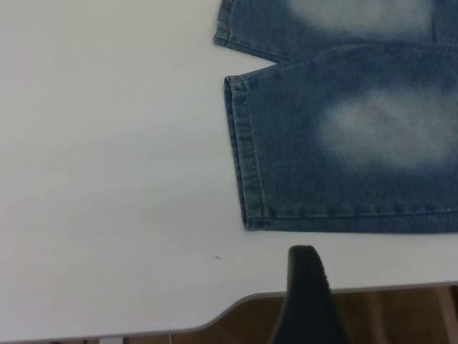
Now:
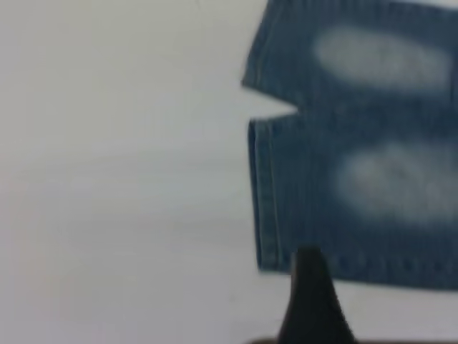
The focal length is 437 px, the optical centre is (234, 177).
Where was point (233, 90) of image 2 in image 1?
[207, 51]
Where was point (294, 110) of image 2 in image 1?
[271, 64]
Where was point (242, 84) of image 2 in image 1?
[215, 43]
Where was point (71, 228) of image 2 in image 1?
[49, 201]
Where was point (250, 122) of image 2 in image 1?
[225, 78]
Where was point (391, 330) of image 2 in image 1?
[384, 276]
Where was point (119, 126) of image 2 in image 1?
[90, 94]
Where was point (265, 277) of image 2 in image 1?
[252, 235]
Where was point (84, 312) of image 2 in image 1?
[69, 284]
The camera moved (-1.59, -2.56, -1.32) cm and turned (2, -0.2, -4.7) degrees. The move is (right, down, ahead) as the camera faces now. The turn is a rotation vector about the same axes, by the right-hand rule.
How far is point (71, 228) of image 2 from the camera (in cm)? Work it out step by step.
Same point in image 1: (49, 201)
Lens distortion: small
Corrected for the turn = (49, 201) rotated by (-2, 0.2, 4.7) degrees = (48, 201)
Disparity in y = 201 - 228 = -27 px
Pixels from centre = 201 - 177 = 24 px
Depth = (focal length * move down - pixels from centre * move ahead) / disparity = (437 * (-2.56) - 24 * (-1.32)) / (-27) = (-1118.72 - (-31.68)) / (-27) = -1087.04 / (-27) = 40.3 cm
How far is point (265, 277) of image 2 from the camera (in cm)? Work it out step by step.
Same point in image 1: (252, 235)
Lens distortion: small
Corrected for the turn = (252, 235) rotated by (-2, 0.2, 4.7) degrees = (248, 252)
Disparity in y = 252 - 277 = -25 px
Pixels from centre = 252 - 177 = 75 px
Depth = (focal length * move down - pixels from centre * move ahead) / disparity = (437 * (-2.56) - 75 * (-1.32)) / (-25) = (-1118.72 - (-99)) / (-25) = -1019.72 / (-25) = 40.8 cm
